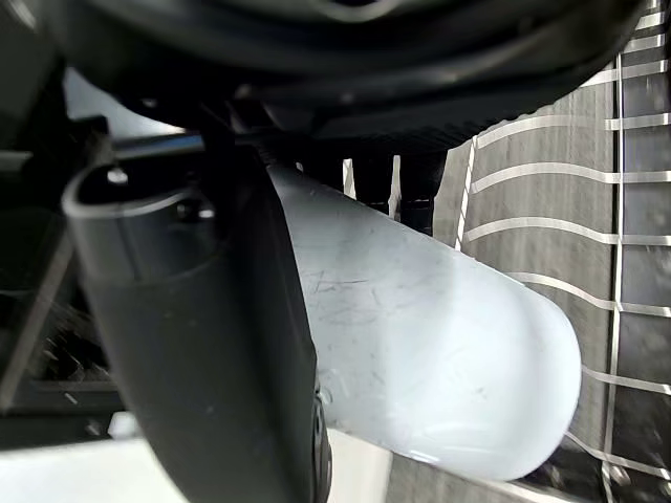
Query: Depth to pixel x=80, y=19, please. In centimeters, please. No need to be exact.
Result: 4 cm
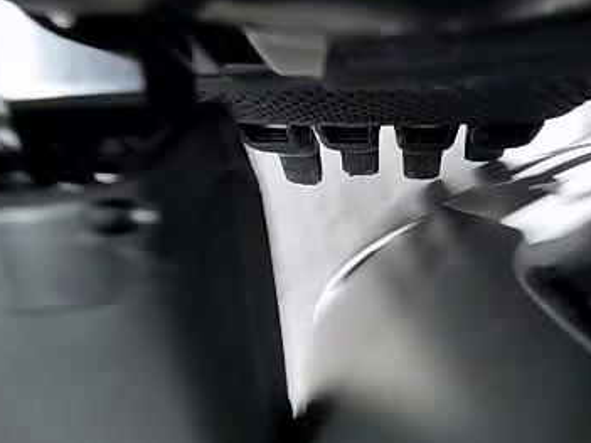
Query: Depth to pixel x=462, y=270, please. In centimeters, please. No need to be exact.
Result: 9 cm
